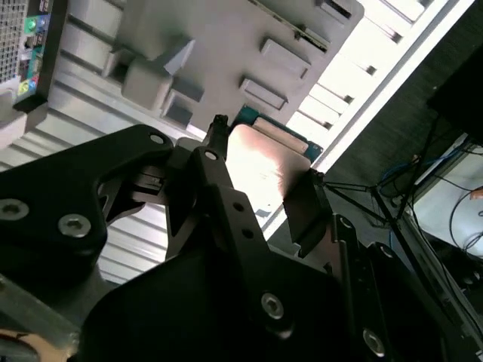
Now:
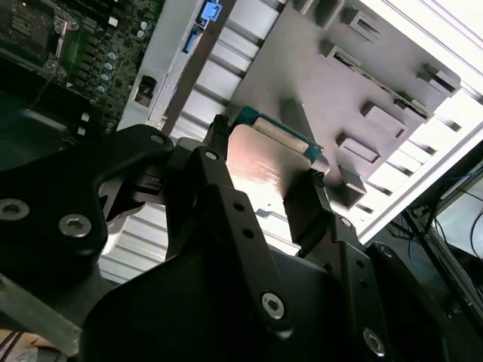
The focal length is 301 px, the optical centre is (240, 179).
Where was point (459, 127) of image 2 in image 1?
[374, 70]
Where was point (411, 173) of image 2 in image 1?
[331, 125]
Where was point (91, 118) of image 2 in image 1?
out of view
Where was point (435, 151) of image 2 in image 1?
[352, 99]
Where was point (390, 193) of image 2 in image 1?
hidden
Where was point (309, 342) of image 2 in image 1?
on the gripper
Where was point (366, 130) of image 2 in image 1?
[269, 72]
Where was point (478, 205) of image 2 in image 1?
[456, 192]
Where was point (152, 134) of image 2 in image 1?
on the gripper
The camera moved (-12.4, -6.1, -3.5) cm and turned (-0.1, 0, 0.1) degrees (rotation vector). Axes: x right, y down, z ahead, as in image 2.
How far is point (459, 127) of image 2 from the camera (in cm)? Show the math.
Same point in image 1: (374, 70)
Lens distortion: small
With the camera's turn undone = (374, 70) rotated by (0.1, 0, -0.1) degrees = (374, 69)
Disparity in x = 374 − 459 = -85 px
Pixels from centre = 374 − 240 = 134 px
Depth = (focal length × move right − pixels from centre × move ahead) ÷ disparity = (301 × (-12.4) − 134 × (-3.5)) ÷ (-85) = (-3732.4 − (-469)) ÷ (-85) = -3263.4 ÷ (-85) = 38.4 cm
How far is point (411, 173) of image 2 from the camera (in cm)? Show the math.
Same point in image 1: (331, 125)
Lens distortion: small
With the camera's turn undone = (331, 125) rotated by (0.1, 0, -0.1) degrees = (331, 124)
Disparity in x = 331 − 411 = -80 px
Pixels from centre = 331 − 240 = 91 px
Depth = (focal length × move right − pixels from centre × move ahead) ÷ disparity = (301 × (-12.4) − 91 × (-3.5)) ÷ (-80) = (-3732.4 − (-318.5)) ÷ (-80) = -3413.9 ÷ (-80) = 42.7 cm
